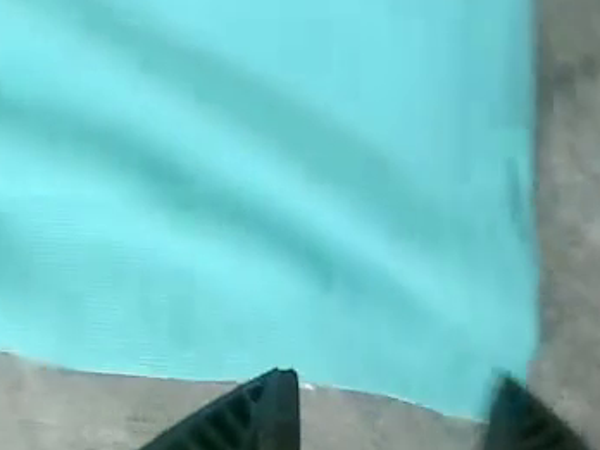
Along the viewing direction, how far away is pixel column 509, row 97 (centimetres)? Just the number. 19.2
Would pixel column 449, row 154 be more than 12 centimeters from the camera in this shot? Yes.
Pixel column 366, row 206 and pixel column 57, row 397: distance (centimetres)? Just the number. 10.6
Say the depth of pixel column 356, row 445. Measure in centimetres. Just the number. 22.8
distance camera pixel column 331, row 176
Measure in centimetres. Just the number. 20.2
Out of pixel column 369, row 100 and pixel column 57, row 397, which is closer in? pixel column 369, row 100
